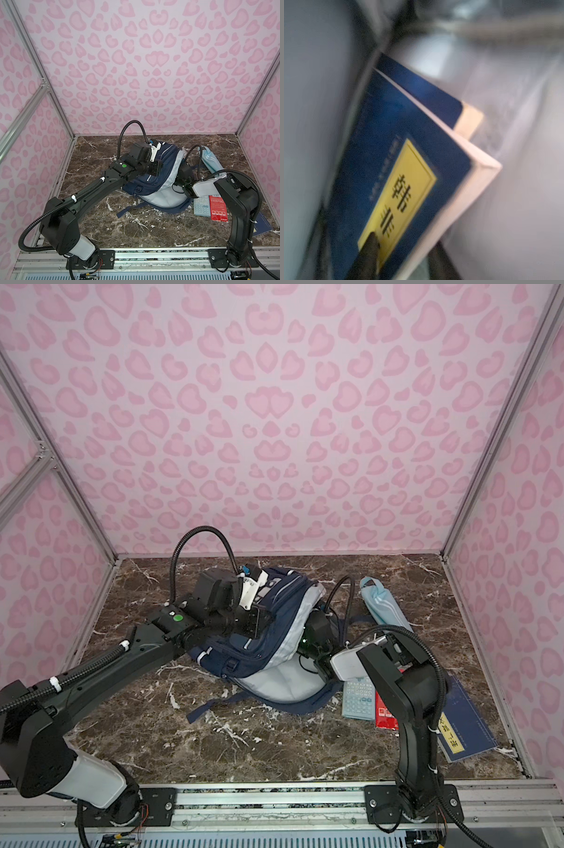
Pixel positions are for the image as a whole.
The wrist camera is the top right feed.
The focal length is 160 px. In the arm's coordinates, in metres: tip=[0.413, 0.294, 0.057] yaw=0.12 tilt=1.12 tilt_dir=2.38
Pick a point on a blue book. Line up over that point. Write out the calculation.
Blue book: at (396, 135)
Where the gripper would land: (399, 230)
Gap right in the image ≈ 0.006 m
Gap up in the image ≈ 0.053 m
Image right, in the arm's axes = (cos(yaw), sin(yaw)) = (cos(0.12), sin(0.12)) = (0.993, 0.120)
Image up, in the arm's axes = (-sin(yaw), cos(yaw)) = (-0.120, 0.993)
Move = gap right * image right + gap up * image up = 0.006 * (0.993, 0.120) + 0.053 * (-0.120, 0.993) = (0.000, 0.053) m
New position = tip + move = (0.413, 0.294) + (0.000, 0.053) = (0.413, 0.347) m
Length of the move = sqrt(0.000^2 + 0.053^2) = 0.053 m
Lined up before the move (within 0.02 m)? 0.053 >= 0.02, so no
